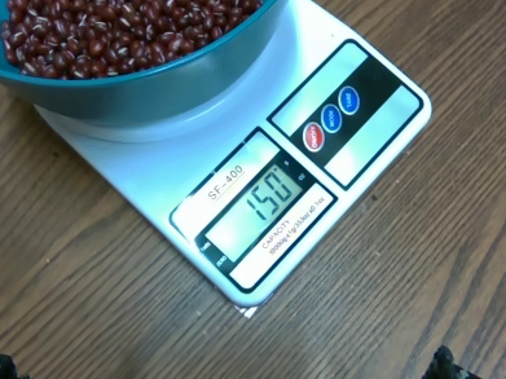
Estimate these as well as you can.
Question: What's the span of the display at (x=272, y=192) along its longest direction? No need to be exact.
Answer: Approximately 5 cm.

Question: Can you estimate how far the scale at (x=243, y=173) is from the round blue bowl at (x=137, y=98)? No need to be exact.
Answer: Approximately 7 cm.

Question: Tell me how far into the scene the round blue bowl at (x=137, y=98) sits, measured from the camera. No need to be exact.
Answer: Approximately 16 cm.

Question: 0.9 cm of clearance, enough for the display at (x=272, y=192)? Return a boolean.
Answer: False

